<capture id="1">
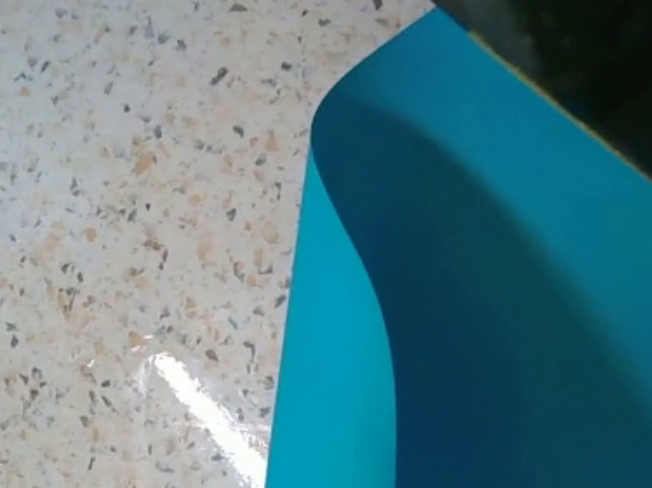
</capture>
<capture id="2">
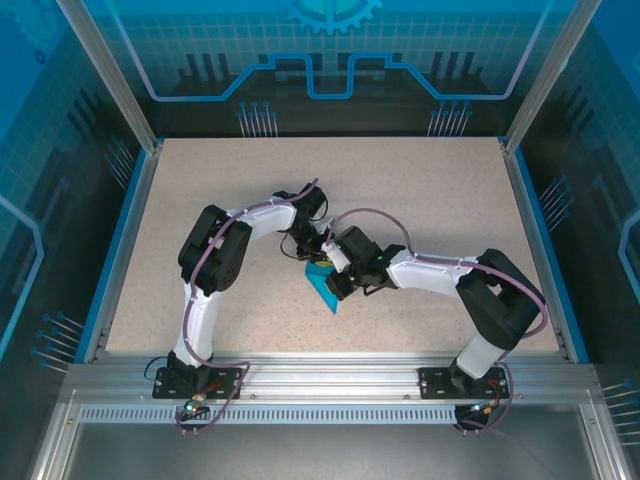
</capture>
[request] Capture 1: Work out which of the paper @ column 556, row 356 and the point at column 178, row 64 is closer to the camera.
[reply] Looking at the paper @ column 556, row 356 and the point at column 178, row 64, the camera sits closer to the paper @ column 556, row 356.
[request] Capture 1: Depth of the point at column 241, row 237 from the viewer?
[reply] The depth of the point at column 241, row 237 is 6 in.
